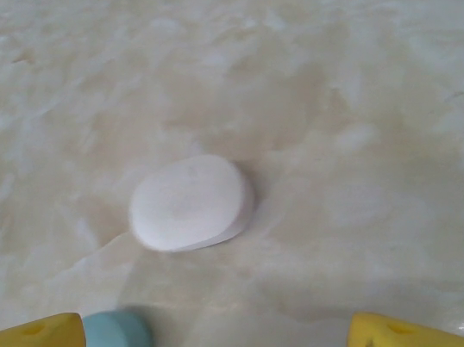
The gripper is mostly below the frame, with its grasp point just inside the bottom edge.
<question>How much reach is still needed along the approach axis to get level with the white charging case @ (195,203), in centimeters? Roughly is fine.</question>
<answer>approx. 7 centimeters</answer>
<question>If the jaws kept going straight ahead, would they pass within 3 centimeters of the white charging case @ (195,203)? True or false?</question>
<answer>true</answer>
